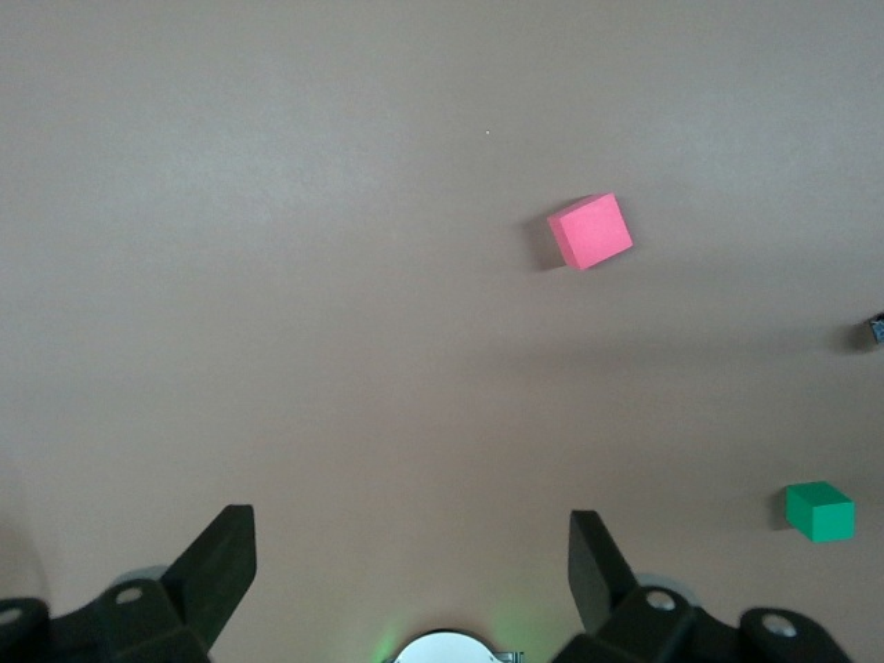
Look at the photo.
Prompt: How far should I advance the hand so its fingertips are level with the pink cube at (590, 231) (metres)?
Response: Estimated 0.392 m.

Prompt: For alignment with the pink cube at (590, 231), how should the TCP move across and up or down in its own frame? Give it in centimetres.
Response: It's 15.6 cm to the right and 13.6 cm up.

